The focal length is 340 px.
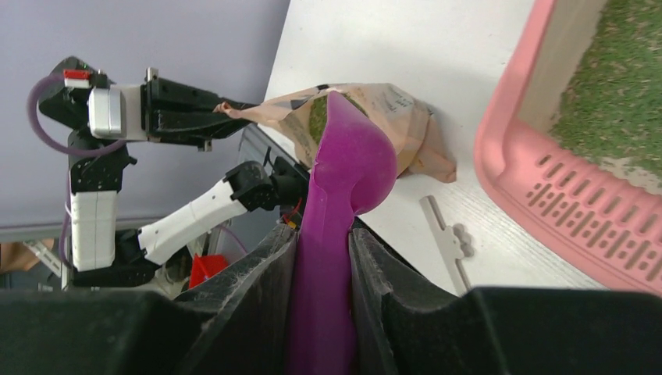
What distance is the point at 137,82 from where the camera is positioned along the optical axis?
0.710m

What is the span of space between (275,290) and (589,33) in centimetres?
41.2

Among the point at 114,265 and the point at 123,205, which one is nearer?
the point at 114,265

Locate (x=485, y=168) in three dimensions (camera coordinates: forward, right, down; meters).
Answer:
(0.333, 0.156, -0.018)

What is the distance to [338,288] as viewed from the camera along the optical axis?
121 mm

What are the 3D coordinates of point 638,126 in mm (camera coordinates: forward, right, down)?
(307, 286, -55)

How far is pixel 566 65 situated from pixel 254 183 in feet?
1.587

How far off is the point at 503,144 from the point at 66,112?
0.465 meters

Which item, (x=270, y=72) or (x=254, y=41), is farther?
(x=270, y=72)

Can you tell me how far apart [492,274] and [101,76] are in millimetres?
517

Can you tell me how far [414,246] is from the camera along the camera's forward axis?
0.507 meters

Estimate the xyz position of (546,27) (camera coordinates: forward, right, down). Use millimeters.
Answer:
(259, 170, -123)

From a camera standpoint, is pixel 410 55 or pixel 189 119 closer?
pixel 189 119

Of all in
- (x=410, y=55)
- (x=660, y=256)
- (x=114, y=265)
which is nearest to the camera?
(x=660, y=256)

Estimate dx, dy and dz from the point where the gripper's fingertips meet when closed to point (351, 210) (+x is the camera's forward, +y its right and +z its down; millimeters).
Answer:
(11, 14, -7)

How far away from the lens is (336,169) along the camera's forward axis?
175 mm

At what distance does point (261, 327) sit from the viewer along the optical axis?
67mm

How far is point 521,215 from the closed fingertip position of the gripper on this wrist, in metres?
0.248

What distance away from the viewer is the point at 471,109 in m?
0.437

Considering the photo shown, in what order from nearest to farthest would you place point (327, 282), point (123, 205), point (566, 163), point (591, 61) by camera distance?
point (327, 282), point (566, 163), point (591, 61), point (123, 205)

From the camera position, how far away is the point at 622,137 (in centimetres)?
31.7

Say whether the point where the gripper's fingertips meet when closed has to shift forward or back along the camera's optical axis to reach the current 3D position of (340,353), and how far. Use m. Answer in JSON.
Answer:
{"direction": "back", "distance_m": 0.045}

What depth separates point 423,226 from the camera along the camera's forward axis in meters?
0.496

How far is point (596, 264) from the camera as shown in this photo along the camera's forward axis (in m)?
0.271

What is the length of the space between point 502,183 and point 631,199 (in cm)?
9.4

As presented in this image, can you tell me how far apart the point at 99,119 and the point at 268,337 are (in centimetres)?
33.9

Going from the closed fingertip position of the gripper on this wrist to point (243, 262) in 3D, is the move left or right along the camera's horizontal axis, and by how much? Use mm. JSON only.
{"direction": "left", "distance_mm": 21}
